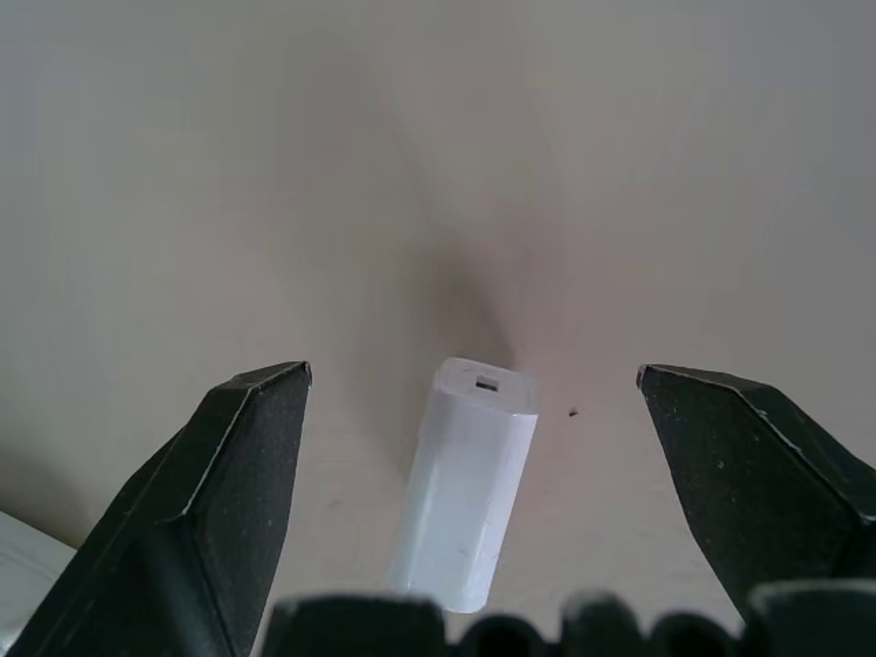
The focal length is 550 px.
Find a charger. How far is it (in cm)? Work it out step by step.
Pixel: (466, 500)
Edges: (411, 472), (514, 500)
Apparent size = √((514 - 411)² + (500 - 472)²) = 107 px
True size ≈ 2.6 cm
Depth = focal length · true size / apparent size = 550 · 2.6 / 107 = 13.4 cm
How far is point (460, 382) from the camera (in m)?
0.132
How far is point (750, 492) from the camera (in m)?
0.072
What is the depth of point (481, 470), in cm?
12.9
